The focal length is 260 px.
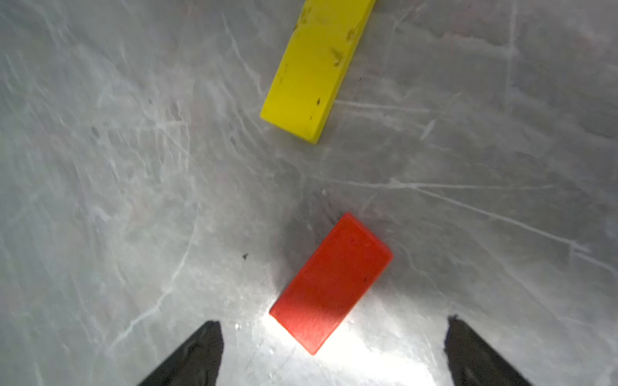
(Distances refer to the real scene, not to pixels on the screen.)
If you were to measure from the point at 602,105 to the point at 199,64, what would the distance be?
205mm

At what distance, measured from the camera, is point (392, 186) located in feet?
0.429

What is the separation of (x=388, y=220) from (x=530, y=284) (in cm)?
7.4

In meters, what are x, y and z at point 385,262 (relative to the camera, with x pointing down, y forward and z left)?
(0.030, 0.118, -0.036)

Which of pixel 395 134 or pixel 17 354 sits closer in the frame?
pixel 395 134

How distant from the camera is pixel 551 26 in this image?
0.120m

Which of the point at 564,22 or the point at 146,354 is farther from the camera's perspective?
the point at 146,354

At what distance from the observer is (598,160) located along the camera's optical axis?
0.117 m

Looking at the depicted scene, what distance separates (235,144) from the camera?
5.63 inches

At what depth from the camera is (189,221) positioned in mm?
148

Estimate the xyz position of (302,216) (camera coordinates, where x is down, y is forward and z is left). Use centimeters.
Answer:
(1.1, 13.7, 0.3)

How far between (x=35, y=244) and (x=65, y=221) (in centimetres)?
2.3

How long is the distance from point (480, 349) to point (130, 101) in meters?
0.193

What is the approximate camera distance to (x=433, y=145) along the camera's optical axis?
0.420ft

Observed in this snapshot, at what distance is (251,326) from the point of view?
0.467ft

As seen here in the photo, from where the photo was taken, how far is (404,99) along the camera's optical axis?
13.0 cm
